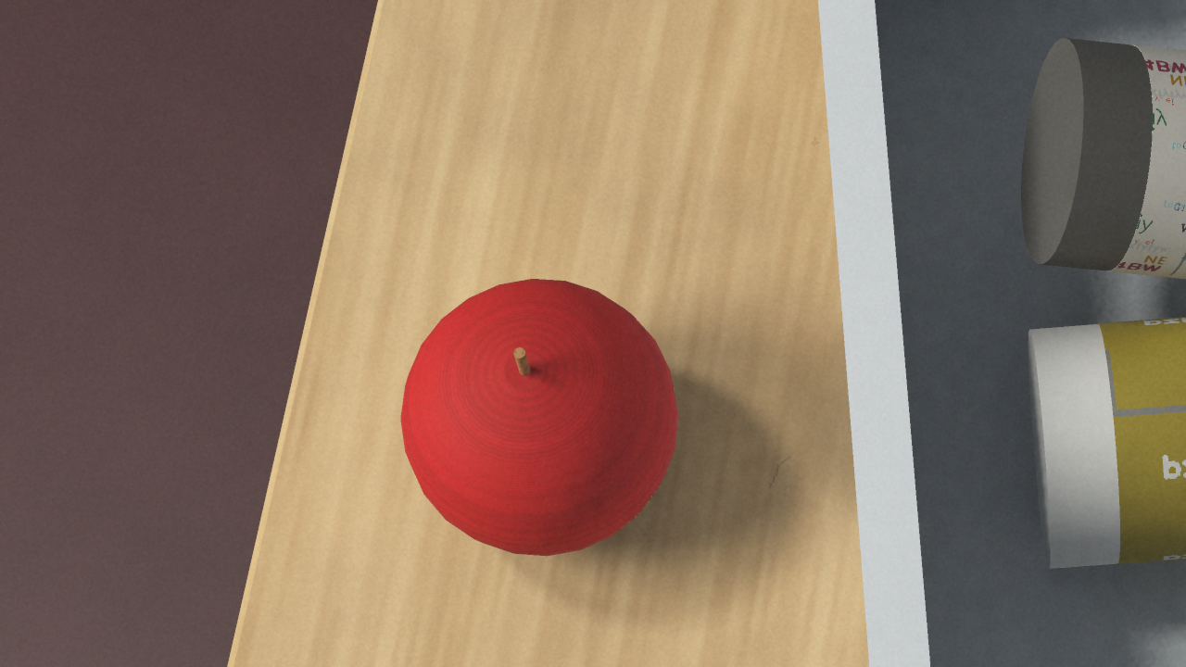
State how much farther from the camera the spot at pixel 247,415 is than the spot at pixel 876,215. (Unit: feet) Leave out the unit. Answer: 3.0
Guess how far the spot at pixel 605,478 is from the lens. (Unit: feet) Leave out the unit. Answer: 2.6
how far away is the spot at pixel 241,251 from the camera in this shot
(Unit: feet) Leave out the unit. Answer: 5.7
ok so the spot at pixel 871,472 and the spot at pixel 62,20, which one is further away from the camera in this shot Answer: spot at pixel 62,20
